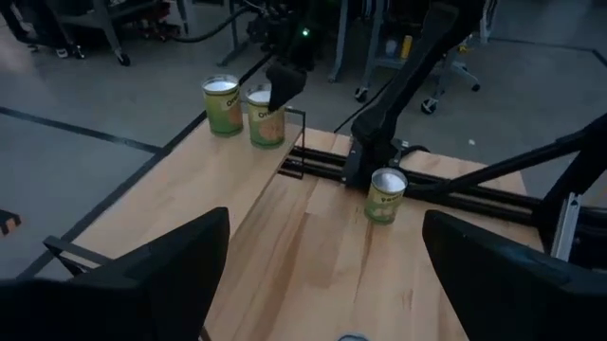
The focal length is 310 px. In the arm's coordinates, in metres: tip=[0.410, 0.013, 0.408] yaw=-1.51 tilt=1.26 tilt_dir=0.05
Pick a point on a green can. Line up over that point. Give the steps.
Green can: at (266, 122)
Spot straight below the gripper: below the picture
Gap right in the picture ≈ -0.072 m
Gap up in the picture ≈ 0.400 m
Picture right, in the arm's axes = (cos(yaw), sin(yaw)) = (cos(-1.51), sin(-1.51)) = (0.061, -0.998)
Picture up, in the arm's axes = (-sin(yaw), cos(yaw)) = (0.998, 0.061)
Move = gap right × picture right + gap up × picture up = -0.072 × (0.061, -0.998) + 0.400 × (0.998, 0.061) = (0.395, 0.096) m
New position = tip + move = (0.410, 0.013) + (0.395, 0.096) = (0.805, 0.109) m
Distance to move = √(0.395² + 0.096²) = 0.406 m
Lined up to begin with (within 0.02 m)? 0.406 ≥ 0.02, so no
